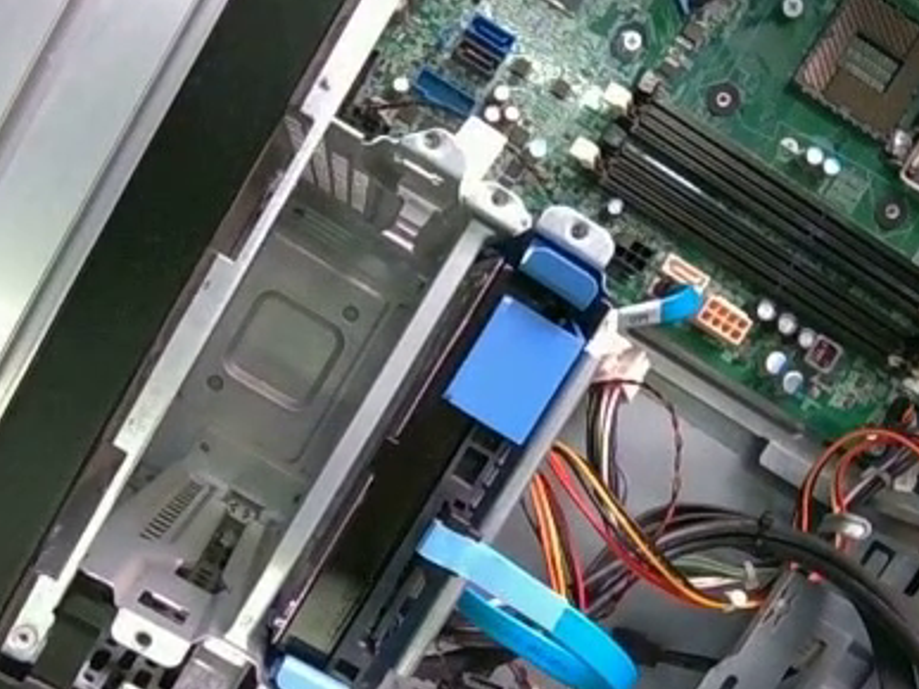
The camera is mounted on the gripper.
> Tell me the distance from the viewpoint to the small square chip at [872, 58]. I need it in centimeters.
About 33.0 centimeters.
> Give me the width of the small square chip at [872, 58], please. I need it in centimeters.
About 4.0 centimeters.
